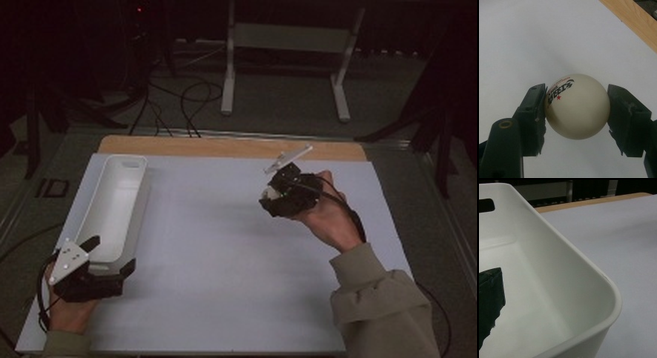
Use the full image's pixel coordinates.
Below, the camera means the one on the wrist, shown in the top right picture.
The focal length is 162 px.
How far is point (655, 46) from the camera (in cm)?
35.9
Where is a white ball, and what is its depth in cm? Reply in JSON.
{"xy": [576, 106], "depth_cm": 8.5}
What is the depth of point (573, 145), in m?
0.25
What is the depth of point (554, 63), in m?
0.29
